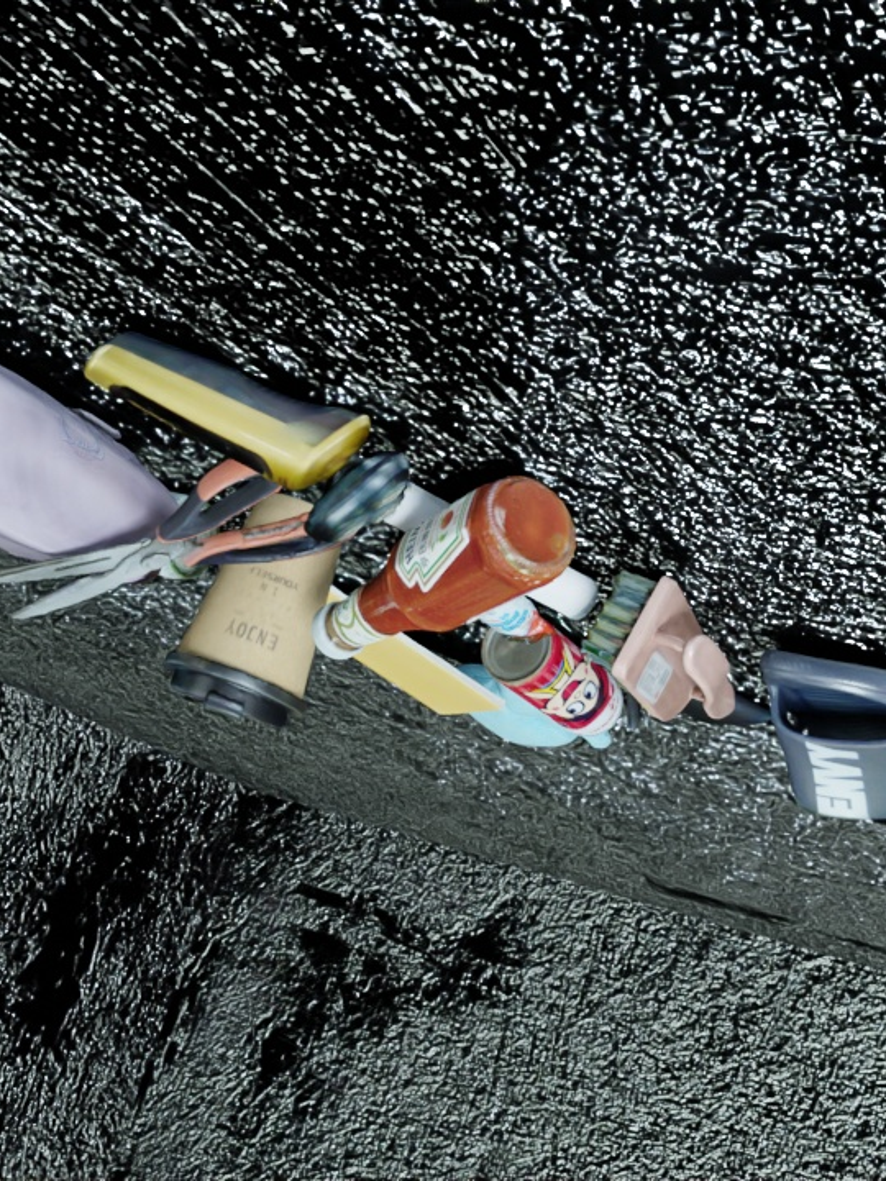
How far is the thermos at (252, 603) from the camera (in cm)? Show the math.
Opposite edges: (307, 502), (196, 701)
Physical size across the view: about 14.4 cm
Size in the image = sqrt((307 - 196)^2 + (701 - 502)^2) = 228 px
Focal length: about 1510 px
Distance = focal length * physical size / size in the image = 1510 * 14.4 / 228 = 95.4 cm
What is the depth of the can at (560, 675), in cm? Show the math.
Opposite edges: (490, 630), (618, 719)
Physical size across the view: about 11.1 cm
Size in the image = sqrt((618 - 490)^2 + (719 - 630)^2) = 156 px
Distance = focal length * physical size / size in the image = 1510 * 11.1 / 156 = 107.4 cm
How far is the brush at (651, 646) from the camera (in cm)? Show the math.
Opposite edges: (616, 579), (734, 709)
Physical size across the view: about 10.4 cm
Size in the image = sqrt((734 - 616)^2 + (709 - 579)^2) = 176 px
Distance = focal length * physical size / size in the image = 1510 * 10.4 / 176 = 89.2 cm
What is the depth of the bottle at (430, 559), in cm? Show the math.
Opposite edges: (313, 637), (568, 510)
Physical size across the view: about 15.5 cm
Size in the image = sqrt((568 - 313)^2 + (637 - 510)^2) = 285 px
Distance = focal length * physical size / size in the image = 1510 * 15.5 / 285 = 82.1 cm
